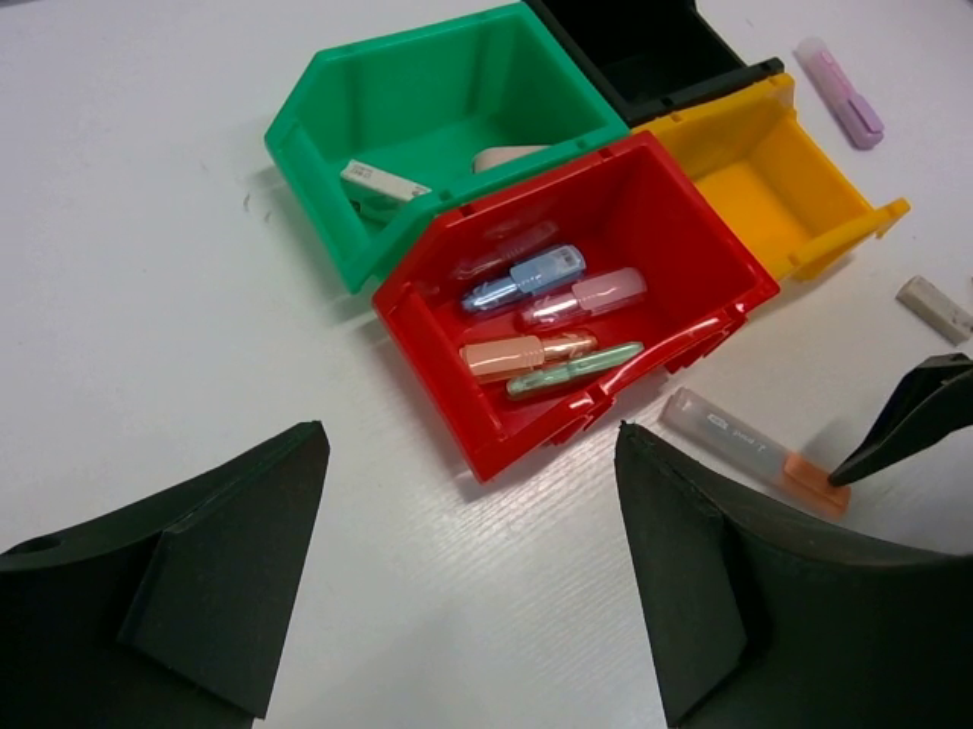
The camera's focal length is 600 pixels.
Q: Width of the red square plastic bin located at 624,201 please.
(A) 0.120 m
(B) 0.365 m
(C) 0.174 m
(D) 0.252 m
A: (A) 0.120 m
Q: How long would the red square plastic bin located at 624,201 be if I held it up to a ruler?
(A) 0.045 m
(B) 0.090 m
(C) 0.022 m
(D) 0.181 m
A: (D) 0.181 m
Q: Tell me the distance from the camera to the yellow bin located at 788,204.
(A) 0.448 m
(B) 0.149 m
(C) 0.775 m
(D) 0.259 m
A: (A) 0.448 m
